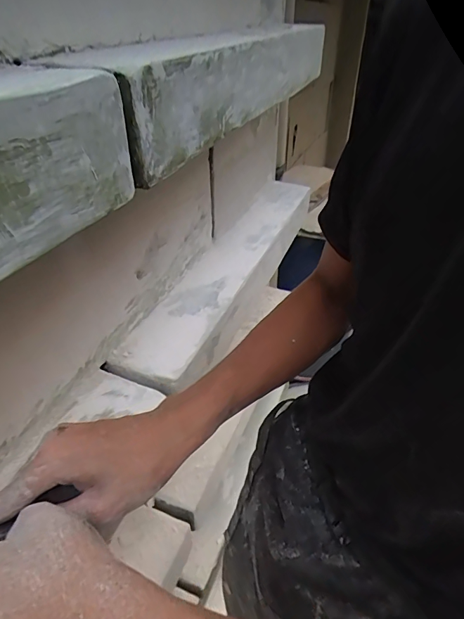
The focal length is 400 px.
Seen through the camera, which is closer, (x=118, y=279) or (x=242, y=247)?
(x=118, y=279)

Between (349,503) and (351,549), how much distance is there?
41mm

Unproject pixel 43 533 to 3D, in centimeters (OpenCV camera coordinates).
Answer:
(-10.8, 12.8, 22.7)

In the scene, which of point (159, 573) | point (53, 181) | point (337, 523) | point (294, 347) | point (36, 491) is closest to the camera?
point (53, 181)

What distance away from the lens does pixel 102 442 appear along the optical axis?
275 mm

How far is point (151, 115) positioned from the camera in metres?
0.281

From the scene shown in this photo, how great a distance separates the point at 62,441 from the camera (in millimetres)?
269

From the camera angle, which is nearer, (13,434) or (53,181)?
(53,181)

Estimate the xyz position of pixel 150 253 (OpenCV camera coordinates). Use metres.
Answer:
(-0.098, -0.067, 0.479)

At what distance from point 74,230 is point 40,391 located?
0.189 metres

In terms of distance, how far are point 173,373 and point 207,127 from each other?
9.75 inches

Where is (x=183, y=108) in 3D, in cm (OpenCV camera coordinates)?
(-3.9, -16.1, 31.9)

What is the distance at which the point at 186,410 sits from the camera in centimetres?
30.9

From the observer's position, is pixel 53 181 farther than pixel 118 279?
No

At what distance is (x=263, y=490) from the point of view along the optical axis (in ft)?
1.470

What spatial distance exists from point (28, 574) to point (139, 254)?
1.041 ft

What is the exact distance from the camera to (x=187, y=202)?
54.3 centimetres

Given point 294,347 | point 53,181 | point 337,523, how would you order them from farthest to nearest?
point 294,347, point 337,523, point 53,181

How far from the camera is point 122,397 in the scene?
0.405 metres

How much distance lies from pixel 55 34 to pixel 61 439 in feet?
0.956

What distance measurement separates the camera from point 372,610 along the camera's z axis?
30.4 cm

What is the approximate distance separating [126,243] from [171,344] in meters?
0.128

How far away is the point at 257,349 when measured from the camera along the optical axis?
37.9 cm
